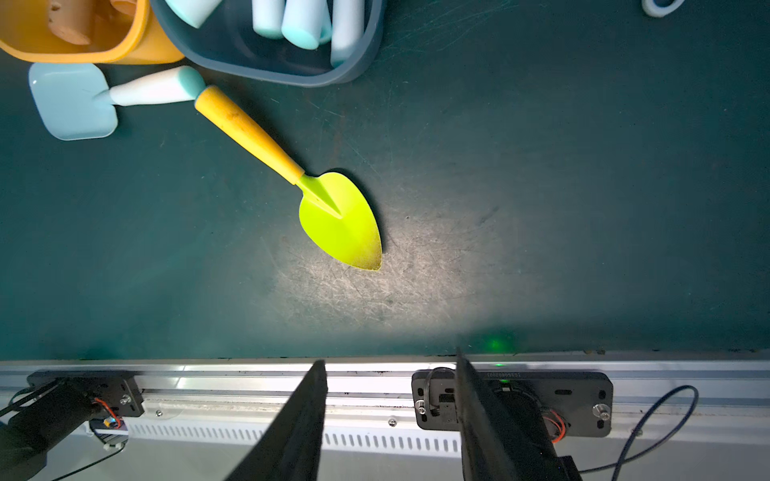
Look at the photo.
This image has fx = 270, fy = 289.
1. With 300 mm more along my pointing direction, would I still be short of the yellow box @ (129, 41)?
No
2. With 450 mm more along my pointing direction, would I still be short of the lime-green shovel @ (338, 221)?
No
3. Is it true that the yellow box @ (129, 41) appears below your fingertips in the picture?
No
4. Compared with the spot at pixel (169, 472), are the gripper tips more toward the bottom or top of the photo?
Top
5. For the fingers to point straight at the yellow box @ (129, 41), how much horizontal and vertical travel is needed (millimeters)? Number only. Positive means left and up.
[+190, +113]
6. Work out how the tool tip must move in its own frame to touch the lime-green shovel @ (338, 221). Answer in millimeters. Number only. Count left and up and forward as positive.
[+53, -28, +183]
